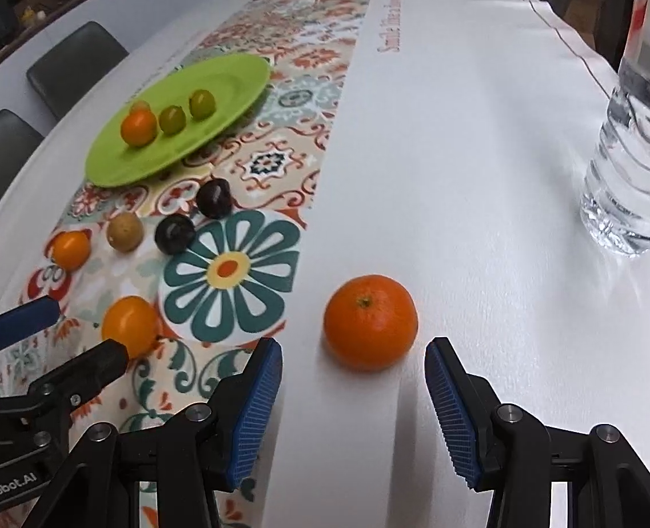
depth from camera for pixel (515, 394)
Reply in plain English.
Pixel (515, 394) lies at roughly 5.2 in from the camera.
Roughly how much farther back than pixel (574, 204) is pixel (419, 92)? Reply in plain English.
From the viewpoint, pixel (419, 92) is farther than pixel (574, 204) by approximately 3.5 in.
Now determine: pixel (641, 122) or pixel (58, 152), which is farther from the camera? Reply in plain English.
Of pixel (641, 122) and pixel (58, 152), the more distant from the viewpoint is pixel (58, 152).
How far would I have to move to get from pixel (515, 394) to pixel (574, 204) in a straight line? Reply in plain English.
Going straight from pixel (515, 394) to pixel (574, 204) covers 4.9 in.
Could you estimate how much farther pixel (150, 250) is from the camera than pixel (599, 246)? Reply in plain English.
Pixel (150, 250) is farther from the camera than pixel (599, 246) by 3.0 in.
Kindly provide the distance between pixel (599, 246) and pixel (150, 250). Reply in plain English.
The estimated distance from pixel (150, 250) to pixel (599, 246) is 11.5 in.
Please estimate how far pixel (419, 92) lies from pixel (58, 152). Reply in plain English.
Between pixel (419, 92) and pixel (58, 152), the distance is 20.8 in.
